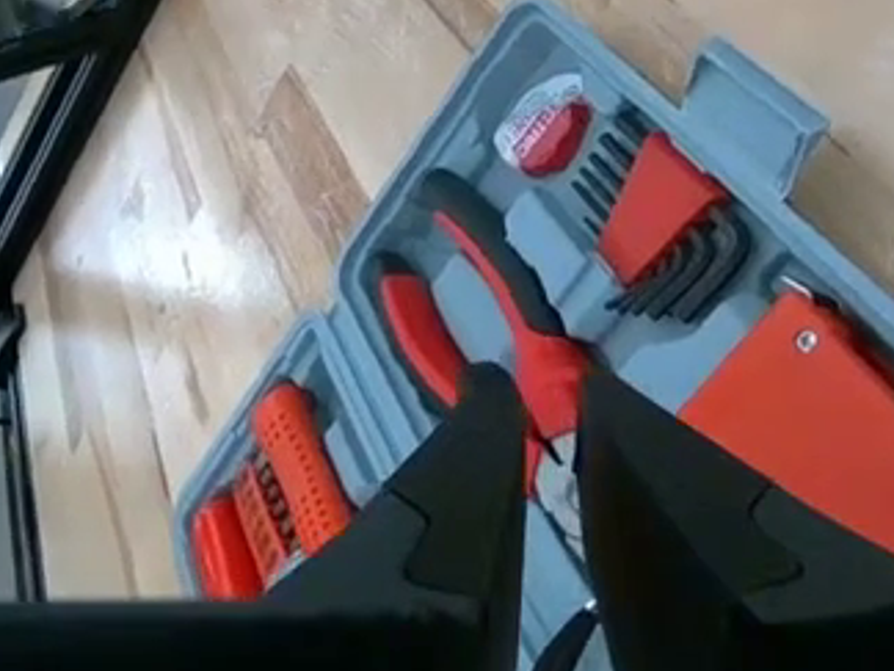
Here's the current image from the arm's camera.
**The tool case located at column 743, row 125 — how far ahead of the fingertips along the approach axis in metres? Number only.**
0.112

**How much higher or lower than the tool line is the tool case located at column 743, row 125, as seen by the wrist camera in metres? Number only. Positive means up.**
+0.012

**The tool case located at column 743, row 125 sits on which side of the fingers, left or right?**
right

